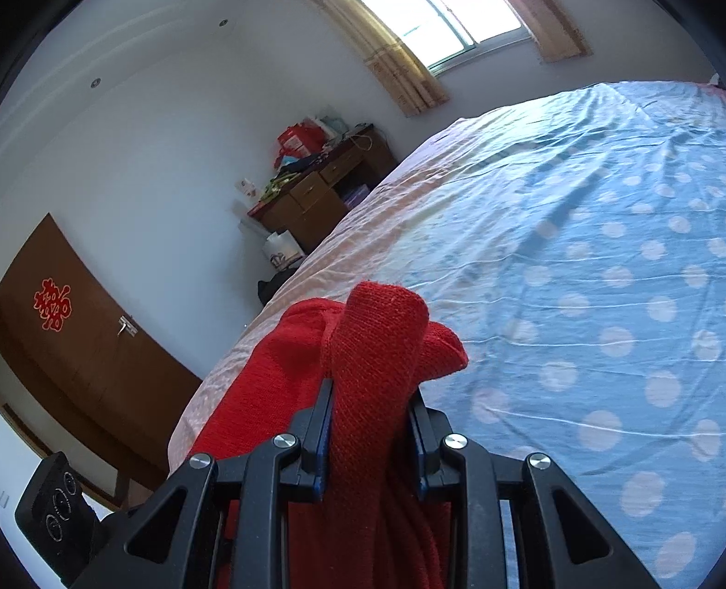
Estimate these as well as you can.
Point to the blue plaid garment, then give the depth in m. I don't see the blue plaid garment anywhere in the frame.
